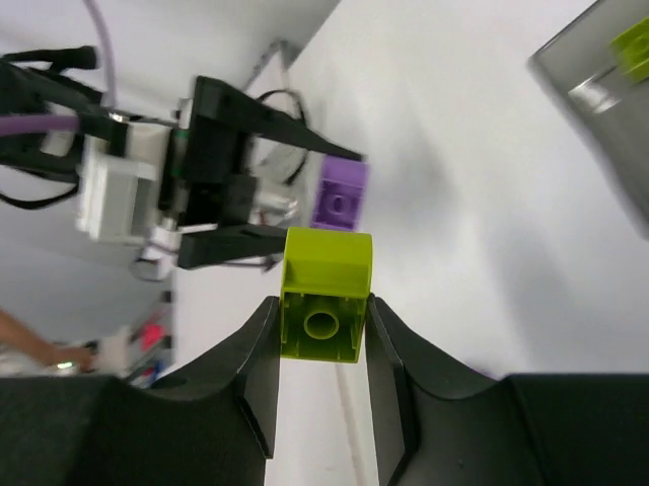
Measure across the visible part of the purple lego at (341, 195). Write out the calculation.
True size: about 3.0 cm
Edge pixels: (319, 191), (361, 199)
Size in the image = sqrt((361 - 319)^2 + (199 - 191)^2) = 43 px
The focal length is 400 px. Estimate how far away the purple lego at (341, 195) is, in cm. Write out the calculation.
Depth = focal length * true size / size in the image = 400 * 3.0 / 43 = 27.9 cm
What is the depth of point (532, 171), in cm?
34.1
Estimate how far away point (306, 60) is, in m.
0.664
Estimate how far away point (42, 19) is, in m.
0.677
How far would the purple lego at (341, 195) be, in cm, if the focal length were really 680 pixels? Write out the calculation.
Depth = focal length * true size / size in the image = 680 * 3.0 / 43 = 47.4 cm
